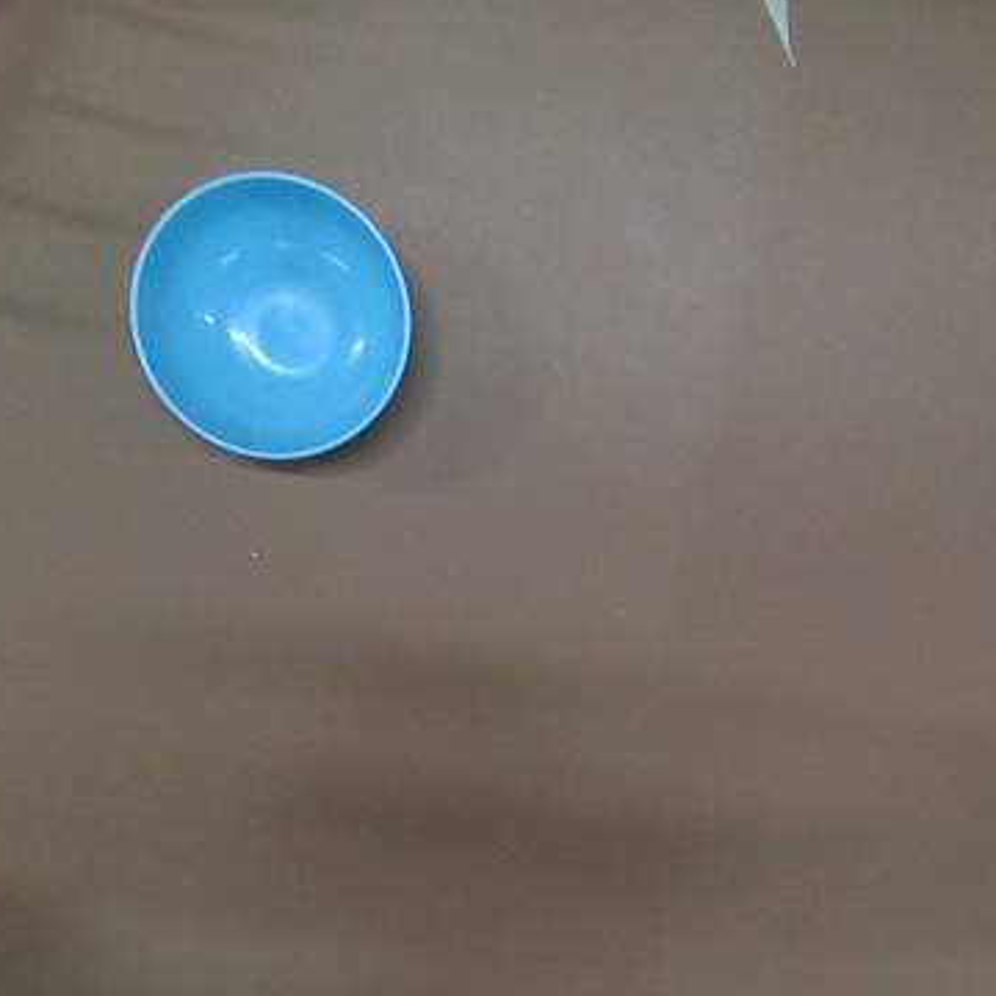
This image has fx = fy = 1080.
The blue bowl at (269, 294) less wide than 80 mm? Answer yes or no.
No
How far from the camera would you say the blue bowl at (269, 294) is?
The depth is 55 cm.
